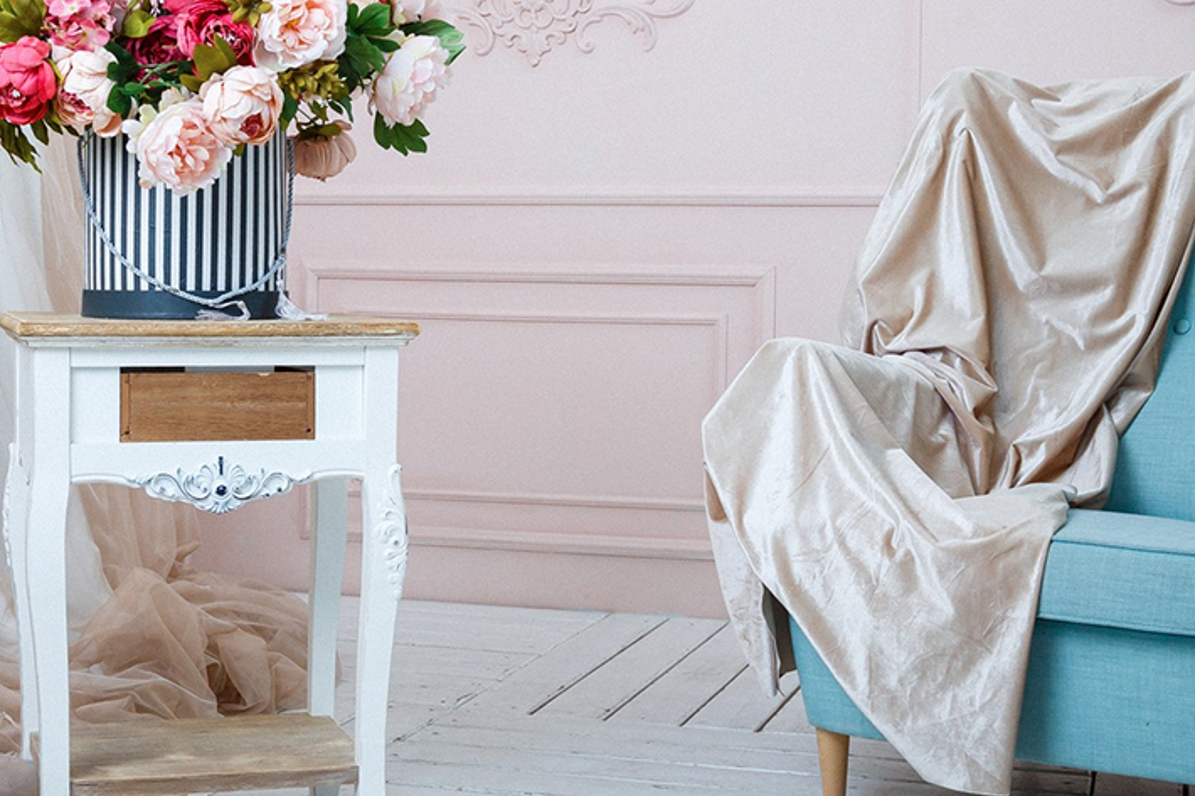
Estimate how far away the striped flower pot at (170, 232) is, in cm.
182.9
